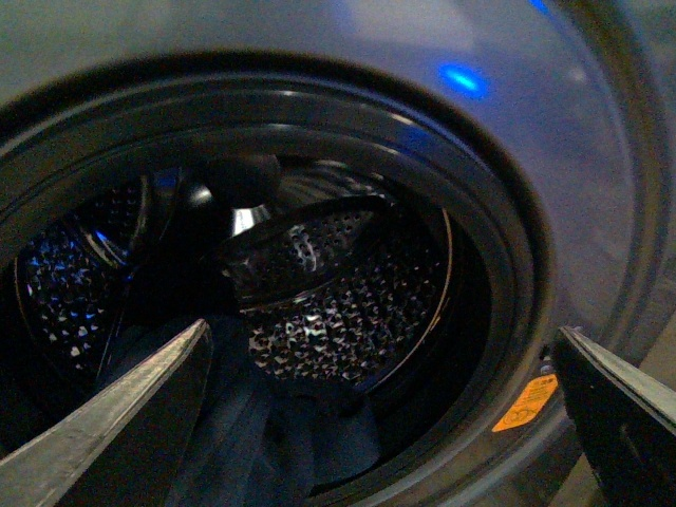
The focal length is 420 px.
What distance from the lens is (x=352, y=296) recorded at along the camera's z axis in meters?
0.658

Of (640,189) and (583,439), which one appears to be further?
(640,189)

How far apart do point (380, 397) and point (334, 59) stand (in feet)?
1.324

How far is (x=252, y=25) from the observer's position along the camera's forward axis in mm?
156

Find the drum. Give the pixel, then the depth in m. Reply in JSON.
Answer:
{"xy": [338, 306], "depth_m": 0.658}

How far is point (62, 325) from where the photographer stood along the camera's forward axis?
490mm

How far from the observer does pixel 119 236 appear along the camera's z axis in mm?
639

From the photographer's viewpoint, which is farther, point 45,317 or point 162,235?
point 162,235

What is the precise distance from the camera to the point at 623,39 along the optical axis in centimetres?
18.3

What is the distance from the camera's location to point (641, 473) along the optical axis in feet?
0.239

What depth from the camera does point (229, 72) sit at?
0.164 m

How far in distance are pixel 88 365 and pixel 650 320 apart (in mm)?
572

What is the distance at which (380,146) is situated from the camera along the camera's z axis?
18.9cm

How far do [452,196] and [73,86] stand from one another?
0.168 meters

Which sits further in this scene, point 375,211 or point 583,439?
point 375,211

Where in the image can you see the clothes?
[286,445]

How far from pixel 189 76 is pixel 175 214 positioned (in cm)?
54.6

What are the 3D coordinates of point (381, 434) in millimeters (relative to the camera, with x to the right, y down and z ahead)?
(46, 180, 433)

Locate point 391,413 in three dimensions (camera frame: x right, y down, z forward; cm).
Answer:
(5.8, 16.6, 45.3)
